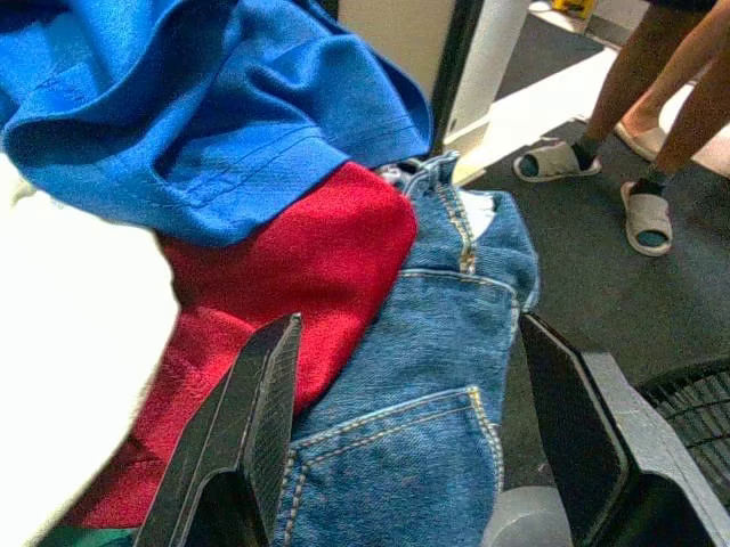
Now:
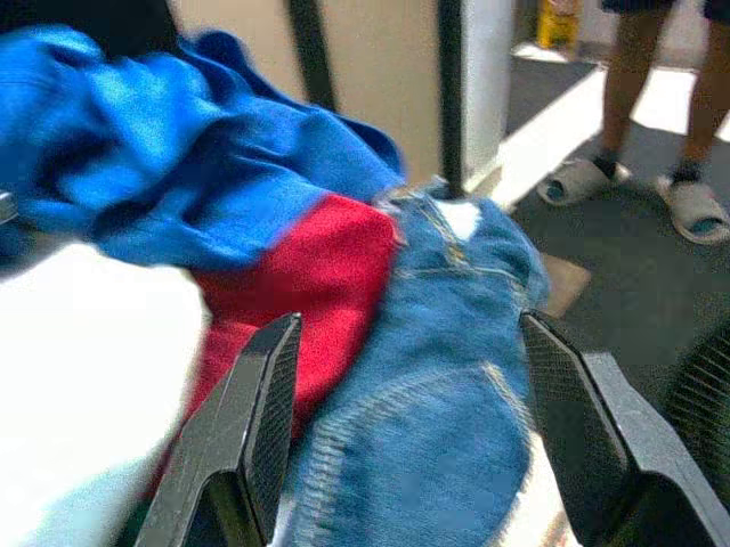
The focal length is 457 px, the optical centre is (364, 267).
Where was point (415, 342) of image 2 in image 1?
[406, 356]
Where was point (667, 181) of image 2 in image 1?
[631, 184]
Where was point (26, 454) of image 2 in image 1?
out of view
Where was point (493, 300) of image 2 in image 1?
[490, 315]
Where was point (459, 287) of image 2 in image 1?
[460, 296]
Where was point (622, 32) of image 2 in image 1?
[644, 21]
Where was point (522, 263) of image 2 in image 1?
[527, 279]
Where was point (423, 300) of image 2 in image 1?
[422, 306]
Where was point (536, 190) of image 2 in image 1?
[511, 161]
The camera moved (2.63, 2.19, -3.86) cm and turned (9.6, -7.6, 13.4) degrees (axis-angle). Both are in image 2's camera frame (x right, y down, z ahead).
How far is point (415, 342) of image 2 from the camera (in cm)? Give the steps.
Same point in image 1: (406, 356)
Lens distortion: small
With the camera's turn undone = (406, 356) rotated by (-9.6, 7.6, -13.4) degrees = (502, 421)
Shift in x = 502 - 415 = 87 px
Pixels from centre = 502 - 364 = 138 px
Depth = (focal length * move right - pixels from centre * move ahead) / shift = (457 * 2.63 - 138 * (-3.86)) / 87 = (1201.91 - (-532.68)) / 87 = 1734.59 / 87 = 19.9 cm
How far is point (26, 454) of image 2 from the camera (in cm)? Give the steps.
Same point in image 1: out of view, so can't triangulate
Depth by eye ~ 13.4 cm
